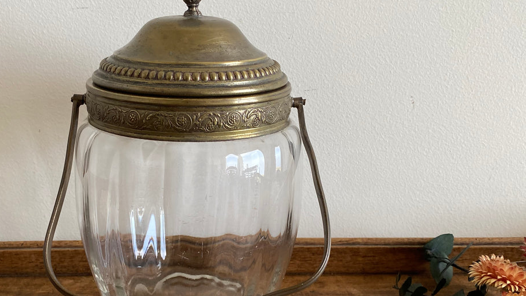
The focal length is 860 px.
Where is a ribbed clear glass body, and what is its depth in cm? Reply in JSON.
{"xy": [187, 227], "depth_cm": 54.6}
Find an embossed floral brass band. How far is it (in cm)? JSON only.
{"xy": [188, 115], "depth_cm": 45.5}
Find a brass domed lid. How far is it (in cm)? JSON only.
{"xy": [189, 79], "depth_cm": 45.2}
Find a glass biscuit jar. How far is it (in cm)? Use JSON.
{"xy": [187, 183], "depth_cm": 53.2}
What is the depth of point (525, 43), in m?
0.578
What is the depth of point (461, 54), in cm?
57.8
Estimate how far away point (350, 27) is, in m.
0.569
